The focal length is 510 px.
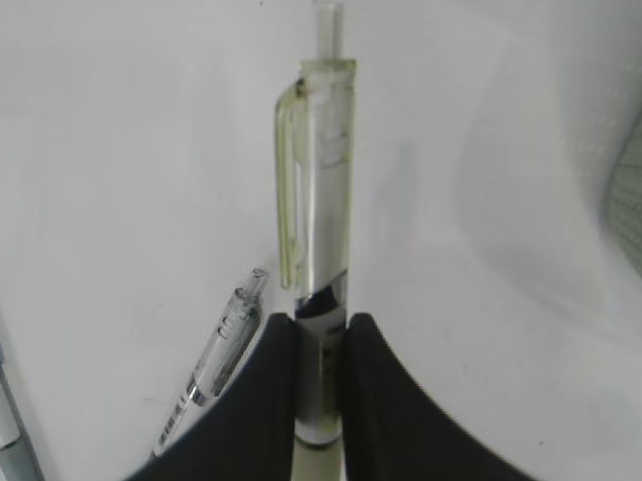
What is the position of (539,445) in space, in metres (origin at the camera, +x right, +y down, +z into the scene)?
(0.093, 0.087, 0.224)

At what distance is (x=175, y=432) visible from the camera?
8.90 inches

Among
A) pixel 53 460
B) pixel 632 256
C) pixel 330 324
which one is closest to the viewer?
pixel 330 324

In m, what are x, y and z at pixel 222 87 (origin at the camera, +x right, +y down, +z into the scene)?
(-0.038, -0.060, 0.199)

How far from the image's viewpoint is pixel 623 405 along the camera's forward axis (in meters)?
0.216

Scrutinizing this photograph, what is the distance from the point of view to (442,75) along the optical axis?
191mm

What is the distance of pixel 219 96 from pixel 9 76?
85mm

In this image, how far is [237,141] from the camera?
0.203 m

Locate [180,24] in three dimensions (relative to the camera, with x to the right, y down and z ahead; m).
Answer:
(-0.053, -0.082, 0.194)

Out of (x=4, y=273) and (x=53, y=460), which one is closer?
(x=4, y=273)

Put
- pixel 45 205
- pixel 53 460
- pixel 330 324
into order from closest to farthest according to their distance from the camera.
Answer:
pixel 330 324 < pixel 45 205 < pixel 53 460

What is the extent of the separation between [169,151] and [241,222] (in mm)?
41

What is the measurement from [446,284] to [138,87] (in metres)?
0.146

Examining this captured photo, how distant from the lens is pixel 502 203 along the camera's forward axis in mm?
201

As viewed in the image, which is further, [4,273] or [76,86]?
[4,273]

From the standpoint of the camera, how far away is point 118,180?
8.30 inches

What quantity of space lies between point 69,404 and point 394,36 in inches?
8.32

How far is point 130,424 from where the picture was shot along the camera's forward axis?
237 millimetres

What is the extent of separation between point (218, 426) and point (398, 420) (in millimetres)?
26

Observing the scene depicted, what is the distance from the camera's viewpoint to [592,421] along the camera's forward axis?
21.9 cm

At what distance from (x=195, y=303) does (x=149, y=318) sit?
0.022m

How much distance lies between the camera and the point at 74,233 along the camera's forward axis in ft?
0.714

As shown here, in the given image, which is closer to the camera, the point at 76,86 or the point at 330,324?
the point at 330,324
